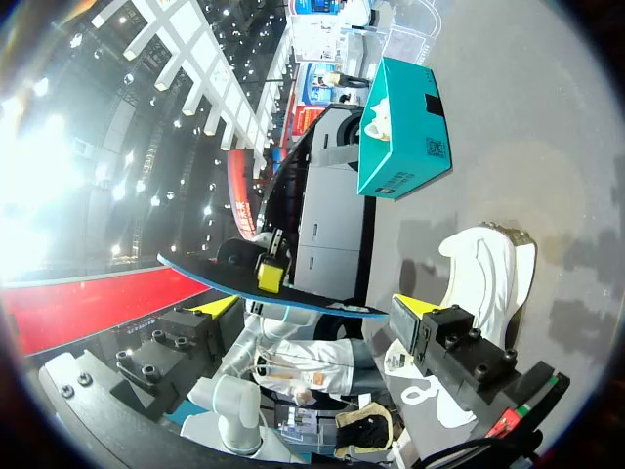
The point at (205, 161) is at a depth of 19 ft.
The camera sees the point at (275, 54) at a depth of 21 ft.
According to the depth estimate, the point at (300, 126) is 21 ft from the camera.
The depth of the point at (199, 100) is 16 ft.
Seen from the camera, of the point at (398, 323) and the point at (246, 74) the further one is the point at (246, 74).
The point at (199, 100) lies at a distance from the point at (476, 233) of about 23 ft.
